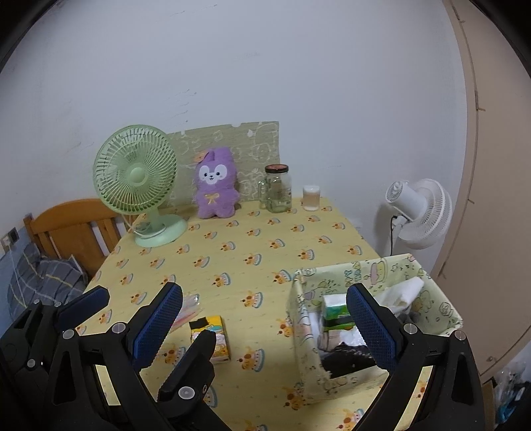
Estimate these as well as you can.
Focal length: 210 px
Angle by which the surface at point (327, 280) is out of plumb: 5°
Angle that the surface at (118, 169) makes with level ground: 83°
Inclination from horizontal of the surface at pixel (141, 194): 70°
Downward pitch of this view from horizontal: 26°
